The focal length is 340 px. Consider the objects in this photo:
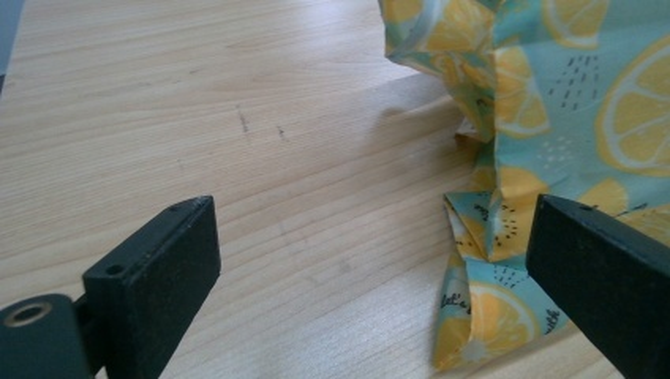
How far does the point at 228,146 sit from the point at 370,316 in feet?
0.434

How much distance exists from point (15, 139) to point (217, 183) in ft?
0.463

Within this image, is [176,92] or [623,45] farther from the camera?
[176,92]

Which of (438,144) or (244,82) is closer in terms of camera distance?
(438,144)

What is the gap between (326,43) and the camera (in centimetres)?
29.0

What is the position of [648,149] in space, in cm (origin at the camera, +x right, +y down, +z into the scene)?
(11.9, -1.5, 12.9)

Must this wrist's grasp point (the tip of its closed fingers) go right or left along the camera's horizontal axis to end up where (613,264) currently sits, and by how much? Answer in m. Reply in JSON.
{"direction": "right", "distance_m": 0.046}

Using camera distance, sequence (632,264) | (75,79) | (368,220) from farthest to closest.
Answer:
1. (75,79)
2. (368,220)
3. (632,264)

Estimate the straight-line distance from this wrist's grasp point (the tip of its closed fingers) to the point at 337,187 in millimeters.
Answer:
80

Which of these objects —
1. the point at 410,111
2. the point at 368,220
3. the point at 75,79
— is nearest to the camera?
the point at 368,220

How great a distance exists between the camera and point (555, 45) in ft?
0.371

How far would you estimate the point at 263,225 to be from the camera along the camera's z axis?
0.177 m

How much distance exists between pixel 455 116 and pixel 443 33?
99 mm

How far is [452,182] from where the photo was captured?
19.6cm

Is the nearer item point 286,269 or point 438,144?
point 286,269

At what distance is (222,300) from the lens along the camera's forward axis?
0.500ft

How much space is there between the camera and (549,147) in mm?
126

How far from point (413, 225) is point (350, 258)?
38 millimetres

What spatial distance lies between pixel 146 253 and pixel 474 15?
0.473 ft

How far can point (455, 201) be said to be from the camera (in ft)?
0.587

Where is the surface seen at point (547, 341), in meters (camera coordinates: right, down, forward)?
(0.088, 0.063, 0.141)

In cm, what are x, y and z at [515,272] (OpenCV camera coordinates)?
(7.6, 3.5, 14.3)

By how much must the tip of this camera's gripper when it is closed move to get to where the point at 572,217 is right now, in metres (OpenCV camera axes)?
(0.045, -0.001, -0.035)

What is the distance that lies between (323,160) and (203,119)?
8.9 centimetres

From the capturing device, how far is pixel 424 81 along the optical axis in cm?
25.7

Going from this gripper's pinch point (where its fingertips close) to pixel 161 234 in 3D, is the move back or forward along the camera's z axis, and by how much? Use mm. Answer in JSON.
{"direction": "back", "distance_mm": 43}

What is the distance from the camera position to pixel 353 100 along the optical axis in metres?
0.242
